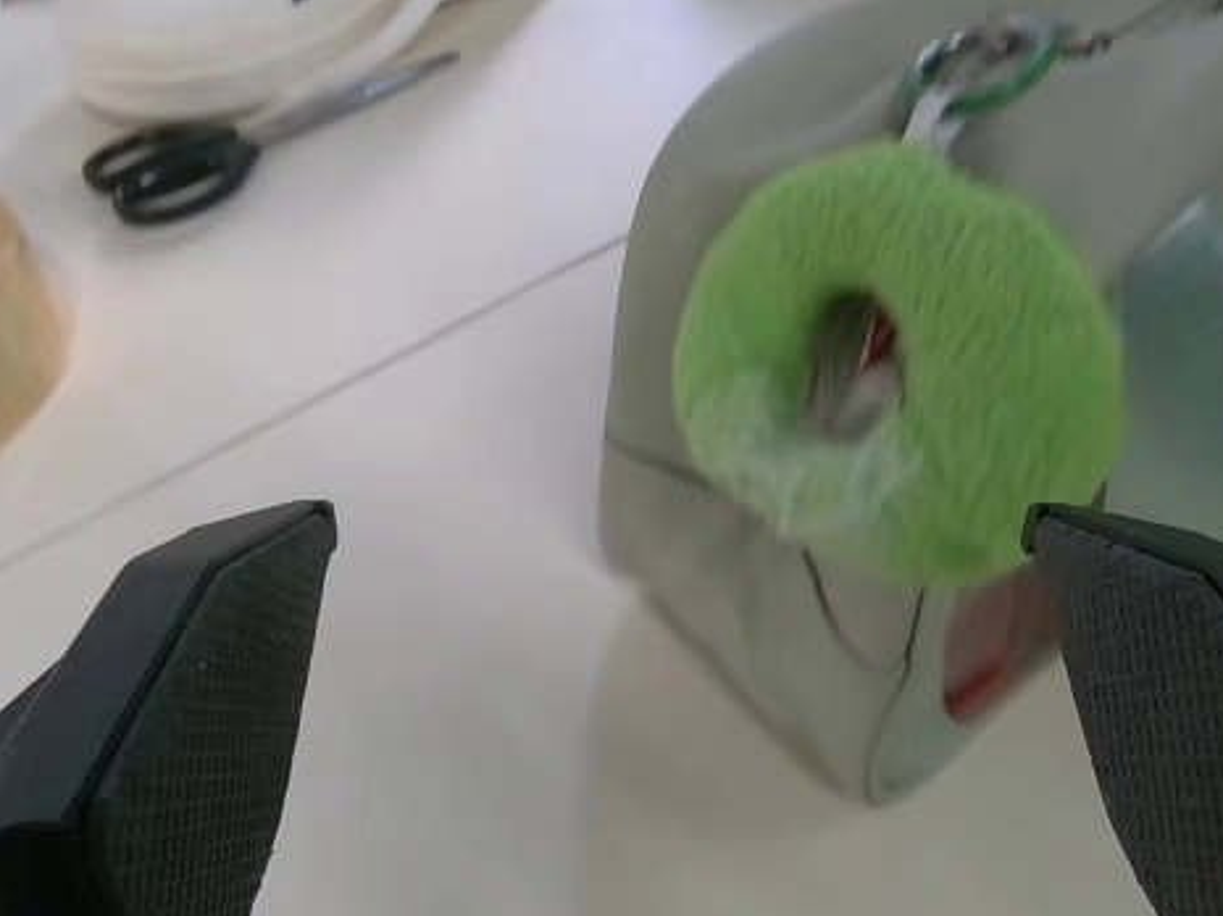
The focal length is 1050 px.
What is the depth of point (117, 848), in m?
0.059
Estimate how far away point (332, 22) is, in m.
0.439
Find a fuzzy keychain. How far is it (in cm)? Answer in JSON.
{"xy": [882, 264], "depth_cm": 14.3}
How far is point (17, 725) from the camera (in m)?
0.064
